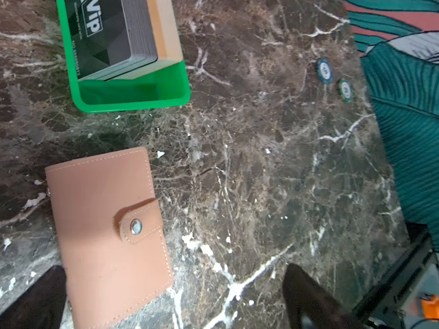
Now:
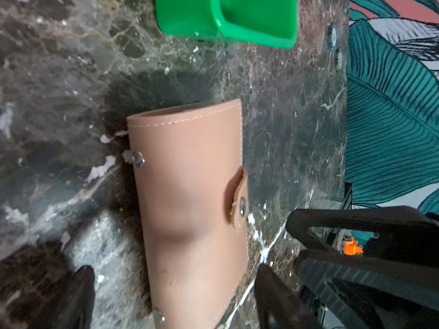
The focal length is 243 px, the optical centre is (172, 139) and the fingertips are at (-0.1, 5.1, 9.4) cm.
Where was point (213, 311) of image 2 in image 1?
[121, 310]
